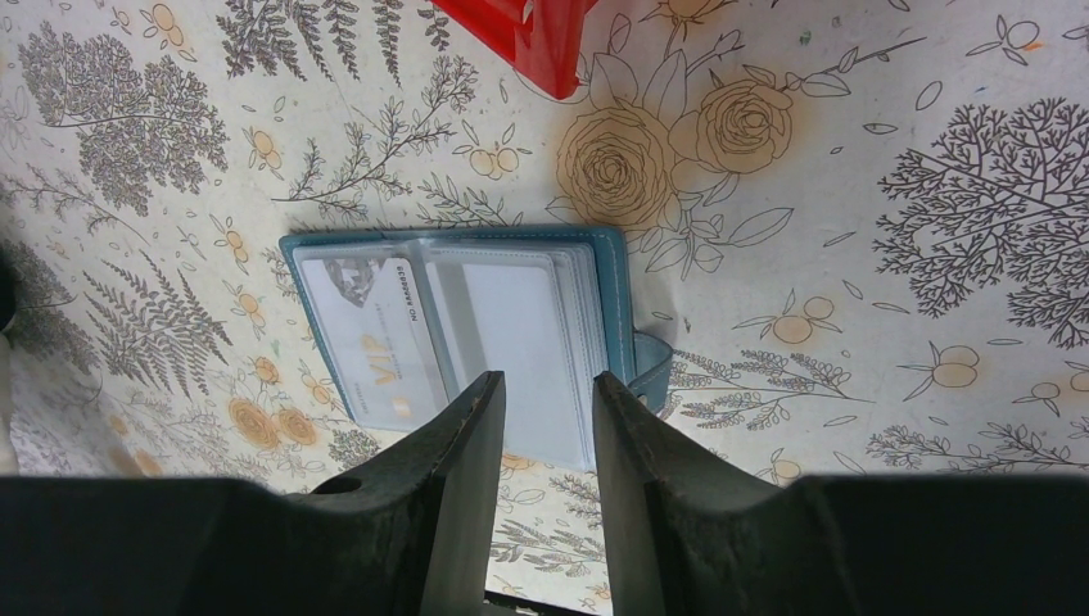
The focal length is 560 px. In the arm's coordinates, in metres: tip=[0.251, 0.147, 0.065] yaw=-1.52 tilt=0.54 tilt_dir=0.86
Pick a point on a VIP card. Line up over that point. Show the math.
VIP card: at (373, 342)
Spot straight below the gripper: (611, 295)
Offset right in the picture ≈ -0.104 m
Offset up in the picture ≈ -0.040 m
Picture right, in the arm's axes = (cos(yaw), sin(yaw)) = (cos(-1.52), sin(-1.52)) = (0.051, -0.999)
Picture up, in the arm's axes = (-sin(yaw), cos(yaw)) = (0.999, 0.051)
Move = offset right * picture right + offset up * picture up = -0.104 * (0.051, -0.999) + (-0.040) * (0.999, 0.051) = (-0.045, 0.102) m
Goal = tip + move = (0.251, 0.147) + (-0.045, 0.102) = (0.206, 0.249) m
Length of the move = sqrt((-0.045)^2 + 0.102^2) = 0.111 m
Already lined up (within 0.02 m)? 0.111 >= 0.02, so no
